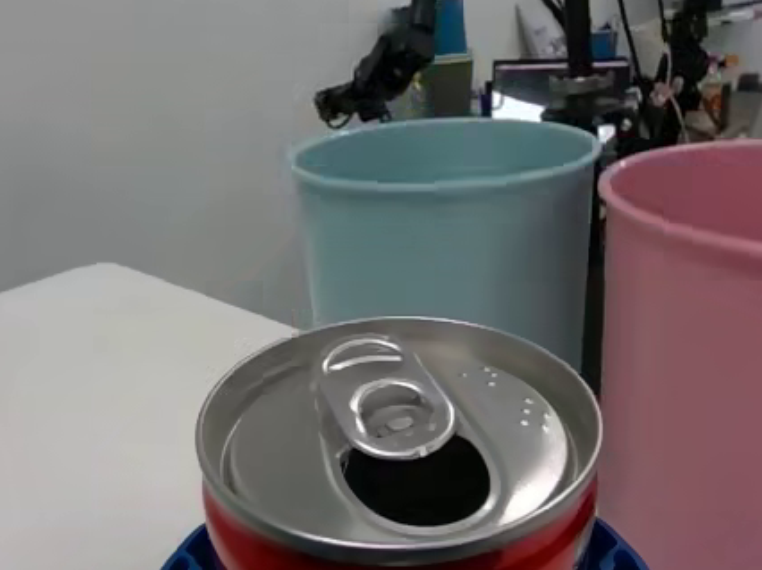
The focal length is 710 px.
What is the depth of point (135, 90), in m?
1.44
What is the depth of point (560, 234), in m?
0.33
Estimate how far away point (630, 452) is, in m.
0.29
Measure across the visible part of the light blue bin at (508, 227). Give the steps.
True span ~ 14.0 cm
Edges: (304, 223), (588, 247)
Apparent span = sqrt((588 - 304)**2 + (247 - 223)**2) = 285 px
